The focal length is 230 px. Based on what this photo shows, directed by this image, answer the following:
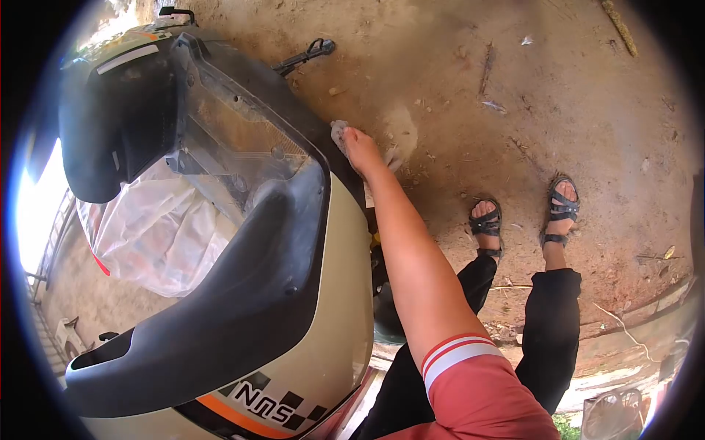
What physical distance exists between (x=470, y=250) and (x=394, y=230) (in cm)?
51.8

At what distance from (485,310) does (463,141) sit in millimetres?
801

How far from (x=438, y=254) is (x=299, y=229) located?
0.667 feet

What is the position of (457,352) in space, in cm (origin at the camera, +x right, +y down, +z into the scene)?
(8.5, 11.8, 17.3)

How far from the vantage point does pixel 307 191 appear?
0.391 m

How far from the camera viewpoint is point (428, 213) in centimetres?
69.8

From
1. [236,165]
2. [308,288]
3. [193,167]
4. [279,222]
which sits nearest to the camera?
[308,288]

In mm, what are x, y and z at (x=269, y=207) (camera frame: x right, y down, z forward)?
(-178, -35, 392)

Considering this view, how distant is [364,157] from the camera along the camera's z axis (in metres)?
0.392

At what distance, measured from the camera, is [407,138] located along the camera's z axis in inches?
21.63

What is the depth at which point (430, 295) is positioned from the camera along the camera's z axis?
0.230m

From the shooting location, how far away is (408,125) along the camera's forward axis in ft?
1.713

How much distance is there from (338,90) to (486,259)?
2.000 ft

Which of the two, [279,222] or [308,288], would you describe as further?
[279,222]

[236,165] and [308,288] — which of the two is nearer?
[308,288]

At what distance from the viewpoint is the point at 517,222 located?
538 mm

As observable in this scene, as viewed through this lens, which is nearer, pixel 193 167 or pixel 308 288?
pixel 308 288

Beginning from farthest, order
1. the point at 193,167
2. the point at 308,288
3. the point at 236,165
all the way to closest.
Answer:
the point at 193,167 → the point at 236,165 → the point at 308,288

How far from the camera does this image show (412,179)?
628mm

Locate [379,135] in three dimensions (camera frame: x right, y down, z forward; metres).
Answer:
(0.040, -0.247, 0.583)

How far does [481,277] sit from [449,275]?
331mm

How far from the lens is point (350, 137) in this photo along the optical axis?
41.6 centimetres

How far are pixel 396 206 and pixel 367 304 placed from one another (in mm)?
158
